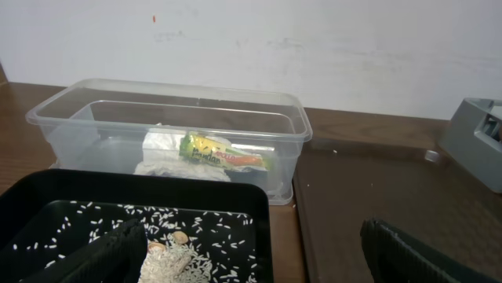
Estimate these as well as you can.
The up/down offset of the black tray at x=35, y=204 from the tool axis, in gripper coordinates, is 11.5 cm down.
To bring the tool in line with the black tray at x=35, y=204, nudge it left.
